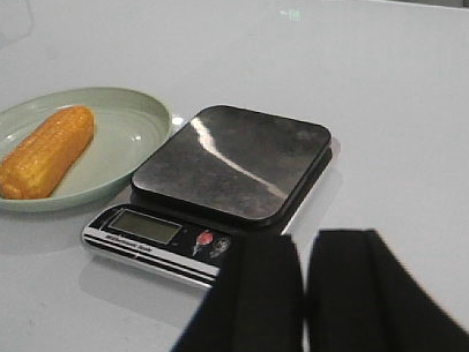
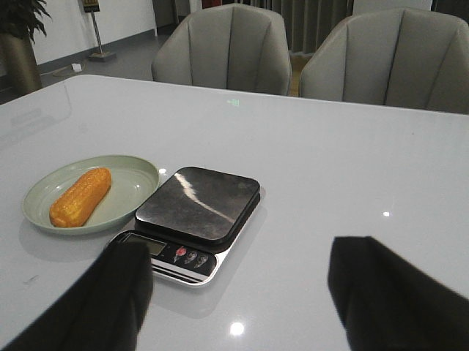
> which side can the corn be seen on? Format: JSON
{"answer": "left"}
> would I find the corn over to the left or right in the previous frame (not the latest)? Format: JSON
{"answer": "left"}
